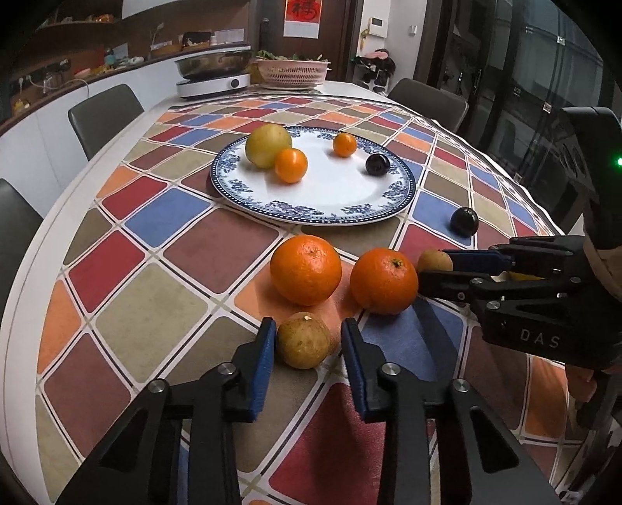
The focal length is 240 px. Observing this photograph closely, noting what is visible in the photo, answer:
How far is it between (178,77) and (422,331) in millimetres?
2041

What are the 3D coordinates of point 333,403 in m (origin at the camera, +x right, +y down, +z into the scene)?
(0.013, 0.071, 0.106)

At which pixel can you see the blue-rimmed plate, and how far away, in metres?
(323,210), 0.186 metres

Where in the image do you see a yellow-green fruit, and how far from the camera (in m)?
(268, 145), 0.208 m

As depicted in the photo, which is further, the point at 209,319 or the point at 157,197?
the point at 157,197

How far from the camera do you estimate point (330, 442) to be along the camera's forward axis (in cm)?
9.2

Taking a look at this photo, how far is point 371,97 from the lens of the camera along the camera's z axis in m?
0.668

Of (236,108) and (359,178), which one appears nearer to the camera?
(359,178)

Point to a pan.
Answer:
[214, 64]

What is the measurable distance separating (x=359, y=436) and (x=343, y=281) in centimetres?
9.7

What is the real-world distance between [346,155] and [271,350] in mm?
244

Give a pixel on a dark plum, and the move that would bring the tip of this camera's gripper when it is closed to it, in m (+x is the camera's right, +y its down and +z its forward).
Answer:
(377, 164), offset (0.075, -0.142, 0.105)

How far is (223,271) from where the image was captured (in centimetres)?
15.3

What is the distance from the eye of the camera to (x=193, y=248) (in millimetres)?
164

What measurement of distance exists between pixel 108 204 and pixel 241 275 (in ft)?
0.670

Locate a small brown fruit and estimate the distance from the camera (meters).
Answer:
(303, 340), 0.103 meters

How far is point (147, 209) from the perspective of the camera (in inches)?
7.51

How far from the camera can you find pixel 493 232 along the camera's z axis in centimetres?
21.6

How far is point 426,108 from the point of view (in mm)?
622

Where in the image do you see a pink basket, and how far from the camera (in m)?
(294, 74), 0.541 m

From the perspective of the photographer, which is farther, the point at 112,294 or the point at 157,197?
the point at 157,197

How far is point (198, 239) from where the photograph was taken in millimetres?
170

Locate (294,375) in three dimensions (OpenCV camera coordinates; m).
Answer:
(-0.007, 0.058, 0.115)
